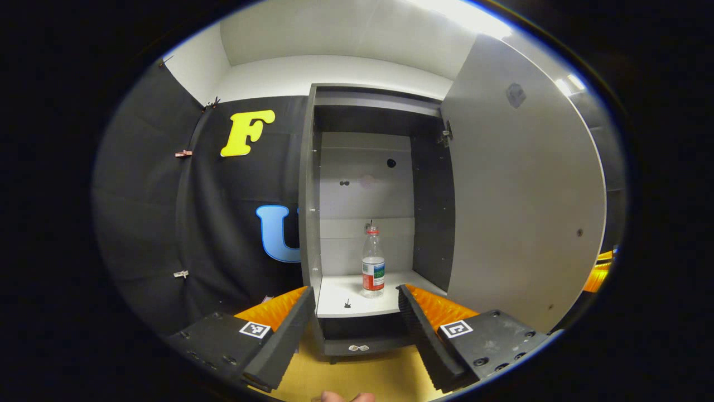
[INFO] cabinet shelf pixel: (x=340, y=298)
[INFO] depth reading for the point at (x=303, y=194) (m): 0.328
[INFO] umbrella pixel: umbrella not visible
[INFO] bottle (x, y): (x=373, y=262)
